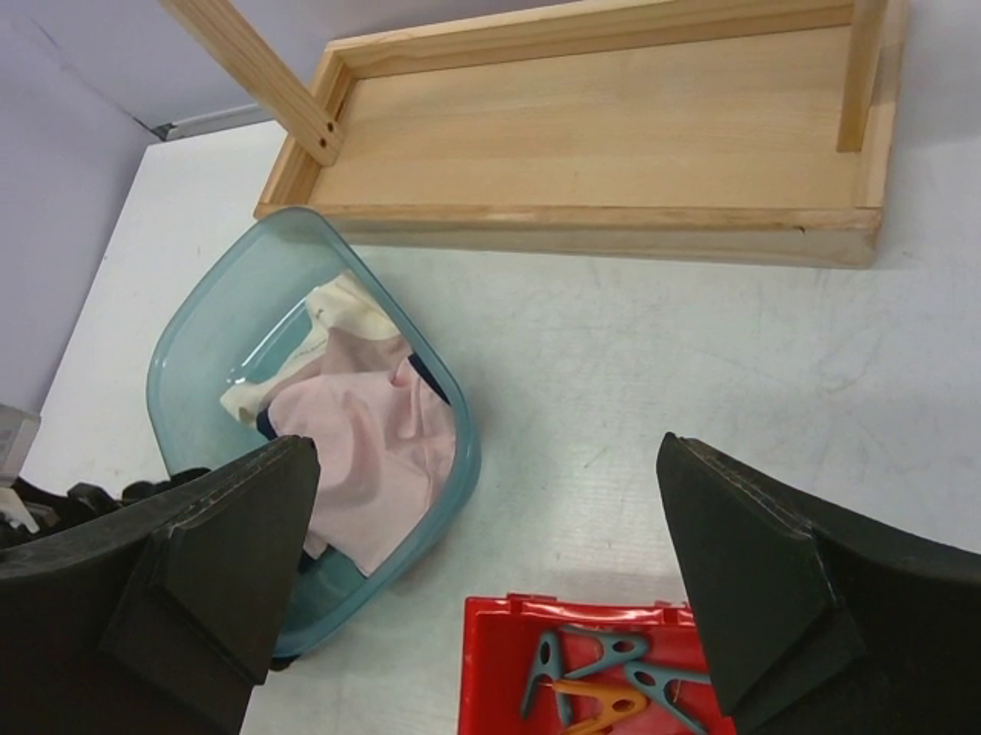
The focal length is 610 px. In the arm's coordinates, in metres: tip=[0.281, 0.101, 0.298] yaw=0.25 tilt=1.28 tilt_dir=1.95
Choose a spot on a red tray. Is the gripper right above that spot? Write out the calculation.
Red tray: pixel (506, 628)
Where the gripper would land: (659, 548)
Offset right in the picture ≈ -0.091 m
Offset up in the picture ≈ -0.049 m
Picture right, in the arm's axes = (cos(yaw), sin(yaw)) = (cos(0.25), sin(0.25)) = (0.969, 0.247)
Picture up, in the arm's axes = (-sin(yaw), cos(yaw)) = (-0.247, 0.969)
Move = offset right × picture right + offset up × picture up = -0.091 × (0.969, 0.247) + (-0.049) × (-0.247, 0.969) = (-0.076, -0.070) m
Goal = tip + move = (0.281, 0.101) + (-0.076, -0.070) = (0.205, 0.031) m
Distance to move = √((-0.076)² + (-0.070)²) = 0.103 m
Lined up (within 0.02 m)? 0.103 ≥ 0.02, so no
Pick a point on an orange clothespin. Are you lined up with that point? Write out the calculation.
Orange clothespin: pixel (621, 703)
Where the gripper would land: (659, 548)
Offset right in the picture ≈ -0.031 m
Offset up in the picture ≈ -0.093 m
Picture right, in the arm's axes = (cos(yaw), sin(yaw)) = (cos(0.25), sin(0.25)) = (0.969, 0.247)
Picture up, in the arm's axes = (-sin(yaw), cos(yaw)) = (-0.247, 0.969)
Move = offset right × picture right + offset up × picture up = -0.031 × (0.969, 0.247) + (-0.093) × (-0.247, 0.969) = (-0.007, -0.098) m
Goal = tip + move = (0.281, 0.101) + (-0.007, -0.098) = (0.274, 0.003) m
Distance to move = √((-0.007)² + (-0.098)²) = 0.098 m
Lined up (within 0.02 m)? 0.098 ≥ 0.02, so no
